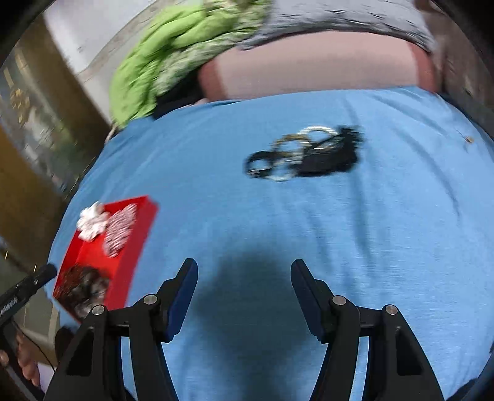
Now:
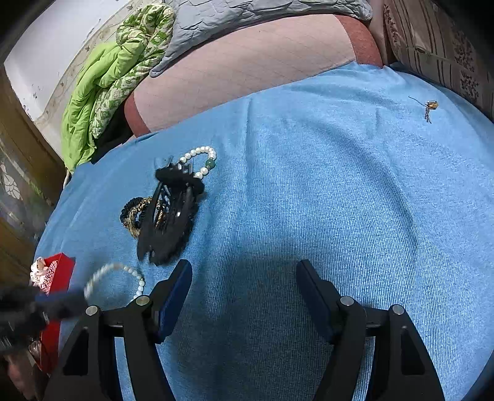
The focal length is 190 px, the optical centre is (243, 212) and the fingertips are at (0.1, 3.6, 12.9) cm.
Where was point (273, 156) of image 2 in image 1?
[382, 149]
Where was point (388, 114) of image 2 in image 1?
[445, 140]
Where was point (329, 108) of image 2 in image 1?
[410, 125]
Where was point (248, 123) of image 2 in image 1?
[352, 118]
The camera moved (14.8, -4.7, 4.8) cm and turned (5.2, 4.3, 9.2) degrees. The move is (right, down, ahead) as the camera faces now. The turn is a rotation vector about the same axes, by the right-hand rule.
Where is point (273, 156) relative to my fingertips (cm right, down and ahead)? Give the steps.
Match in image 1: (382, 149)
Lens distortion: too large to triangulate
Depth: about 19.5 cm
Right of the camera: about 3.2 cm
Down from the camera: about -6.0 cm
From the fingertips = (right, down, depth) - fingertips = (3.2, -6.0, 19.5) - (0.1, 3.6, 12.9) = (3.1, -9.6, 6.6) cm
Would closing now pinch that exact spot? no
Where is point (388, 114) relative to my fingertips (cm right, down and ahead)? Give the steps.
Match in image 1: (445, 140)
Lens distortion: too large to triangulate
Depth: about 16.5 cm
Right of the camera: about 18.7 cm
Down from the camera: about -12.6 cm
From the fingertips = (right, down, depth) - fingertips = (18.7, -12.6, 16.5) - (0.1, 3.6, 12.9) = (18.6, -16.2, 3.6) cm
Would closing now pinch that exact spot? no
